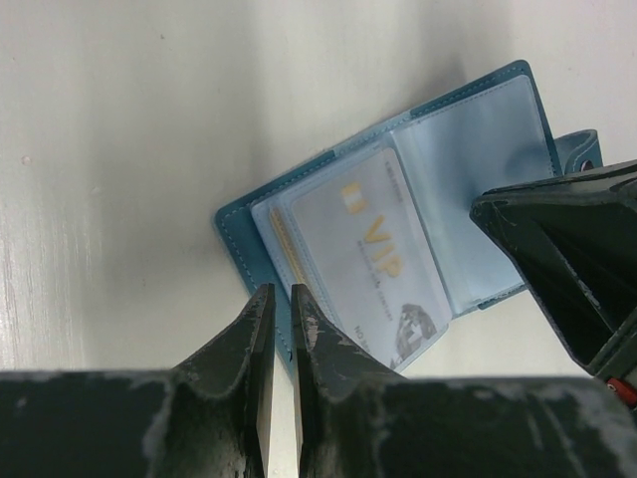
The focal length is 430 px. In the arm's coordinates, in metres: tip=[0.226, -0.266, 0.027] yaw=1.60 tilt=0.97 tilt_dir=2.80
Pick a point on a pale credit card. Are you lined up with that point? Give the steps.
Pale credit card: pixel (356, 219)
Spot straight below the gripper: (260, 288)
Gap right in the image: about 0.035 m
Gap up in the image: about 0.026 m
Image right, in the arm's axes = (cos(yaw), sin(yaw)) = (cos(1.60), sin(1.60)) = (-0.029, 1.000)
Image up, in the arm's axes = (-sin(yaw), cos(yaw)) = (-1.000, -0.029)
Move = gap right * image right + gap up * image up = 0.035 * (-0.029, 1.000) + 0.026 * (-1.000, -0.029) = (-0.027, 0.034) m
New position = tip + move = (0.226, -0.266) + (-0.027, 0.034) = (0.199, -0.232) m
Distance to move = sqrt((-0.027)^2 + 0.034^2) = 0.043 m
Lined up (within 0.02 m)? 0.043 >= 0.02, so no
